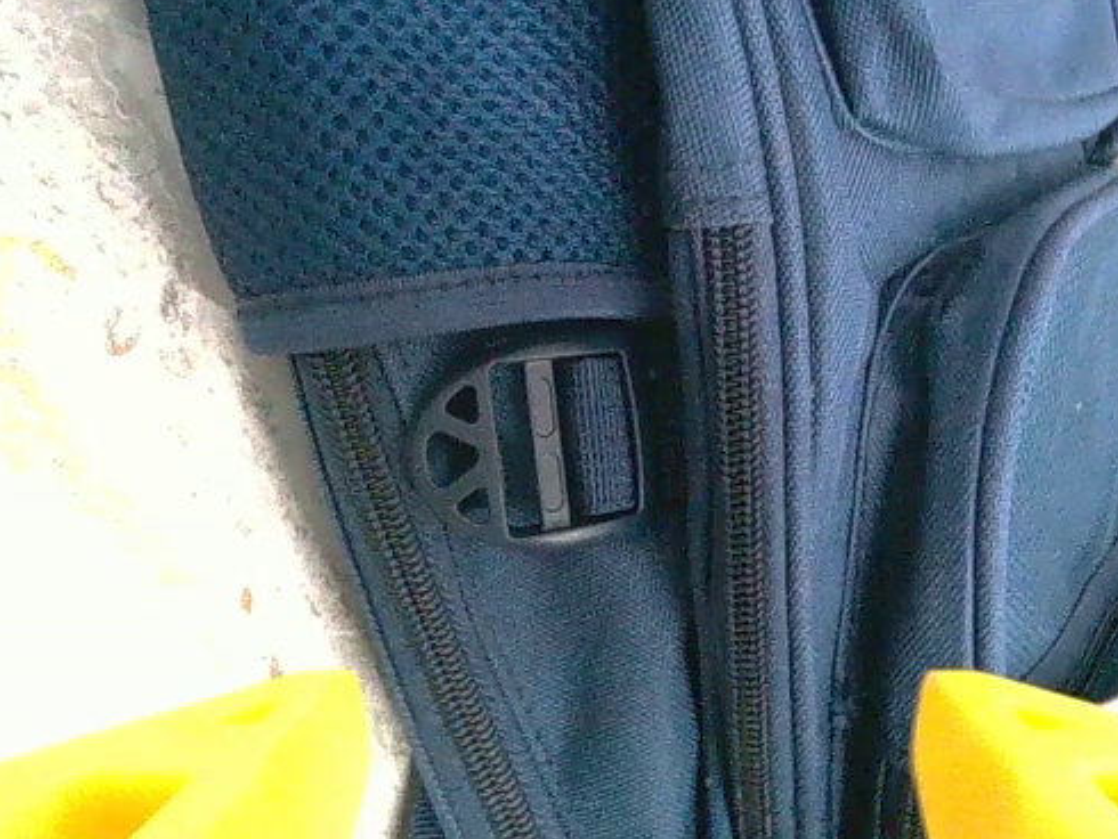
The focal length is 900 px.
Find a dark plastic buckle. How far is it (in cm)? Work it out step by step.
Pixel: (462, 418)
Edges: (514, 345), (538, 544)
Span in the image = √((538 − 514)² + (544 − 345)²) = 200 px
True span ≈ 3.2 cm
Distance from the camera = focal length × true span / span in the image = 900 × 3.2 / 200 = 14.4 cm
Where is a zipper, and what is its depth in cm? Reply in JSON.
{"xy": [334, 372], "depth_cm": 13.1}
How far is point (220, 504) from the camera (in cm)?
14.3
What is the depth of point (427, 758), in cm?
15.4
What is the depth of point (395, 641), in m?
0.147
